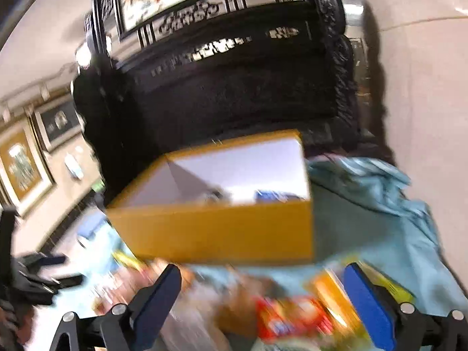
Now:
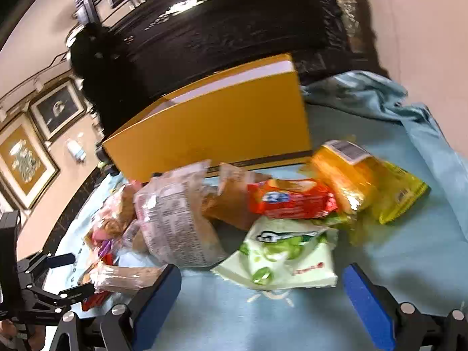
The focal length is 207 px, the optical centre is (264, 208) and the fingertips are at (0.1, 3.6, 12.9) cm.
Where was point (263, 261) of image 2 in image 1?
out of view
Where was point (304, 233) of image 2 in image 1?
out of view
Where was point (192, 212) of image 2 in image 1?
[206, 324]
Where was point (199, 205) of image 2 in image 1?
[212, 316]
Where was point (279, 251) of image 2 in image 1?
out of view
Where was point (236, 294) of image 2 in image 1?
out of view
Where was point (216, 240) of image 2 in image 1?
[227, 345]
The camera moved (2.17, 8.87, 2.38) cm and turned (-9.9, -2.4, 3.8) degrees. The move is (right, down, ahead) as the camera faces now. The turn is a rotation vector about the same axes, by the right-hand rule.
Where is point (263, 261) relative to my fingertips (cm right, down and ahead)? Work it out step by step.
Same point in image 1: out of view, so can't triangulate
Depth by eye ≈ 14.5 cm
Right of the camera = (x - centre x) · depth / focal length = (263 - 264) · 14.5 / 207 = -0.1 cm
Down from the camera = (y - centre y) · depth / focal length = (261 - 208) · 14.5 / 207 = 3.7 cm
From the fingertips = (right, down, depth) - fingertips = (-0.1, 3.7, 14.5) - (0.1, 3.6, 12.9) = (-0.2, 0.1, 1.6) cm
Between the fingers? maybe
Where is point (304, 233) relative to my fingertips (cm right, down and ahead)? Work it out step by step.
Same point in image 1: out of view, so can't triangulate
Depth by eye ≈ 15.2 cm
Right of the camera = (x - centre x) · depth / focal length = (304 - 264) · 15.2 / 207 = 2.9 cm
Down from the camera = (y - centre y) · depth / focal length = (233 - 208) · 15.2 / 207 = 1.8 cm
From the fingertips = (right, down, depth) - fingertips = (2.9, 1.8, 15.2) - (0.1, 3.6, 12.9) = (2.8, -1.8, 2.3) cm
Between the fingers? no
